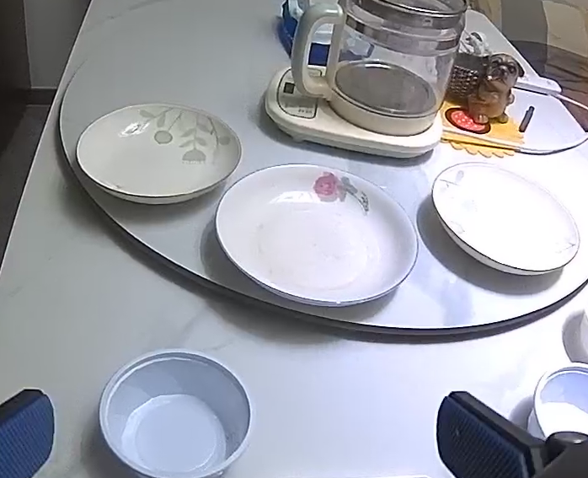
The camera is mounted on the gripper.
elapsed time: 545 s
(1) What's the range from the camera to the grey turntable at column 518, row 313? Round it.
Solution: The grey turntable at column 518, row 313 sits about 66 centimeters away.
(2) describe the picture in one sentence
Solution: A gripper's view of a pale table with three patterned plates, a glass kettle on its base and a dog figurine on a round turntable, and small bowls in front.
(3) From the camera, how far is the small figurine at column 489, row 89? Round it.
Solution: Around 90 centimeters.
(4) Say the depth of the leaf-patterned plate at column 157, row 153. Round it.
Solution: Close to 77 centimeters.
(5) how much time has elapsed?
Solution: 545 s
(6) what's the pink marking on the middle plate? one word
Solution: flower
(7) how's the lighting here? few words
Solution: bright, with some glare on the right
